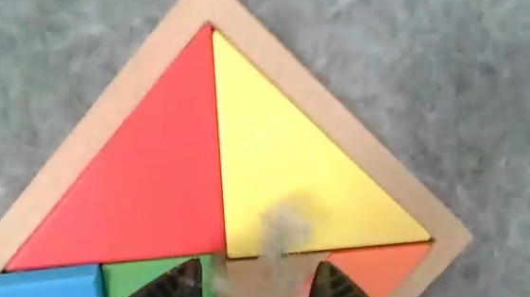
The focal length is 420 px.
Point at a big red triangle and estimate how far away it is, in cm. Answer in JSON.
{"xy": [145, 201], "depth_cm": 13.4}
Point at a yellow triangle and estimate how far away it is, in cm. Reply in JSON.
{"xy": [279, 158], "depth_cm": 13.4}
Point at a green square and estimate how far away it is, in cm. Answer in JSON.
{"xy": [126, 276], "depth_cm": 13.9}
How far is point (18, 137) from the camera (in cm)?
13.4
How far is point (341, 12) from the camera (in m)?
0.135
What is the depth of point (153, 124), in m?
0.129
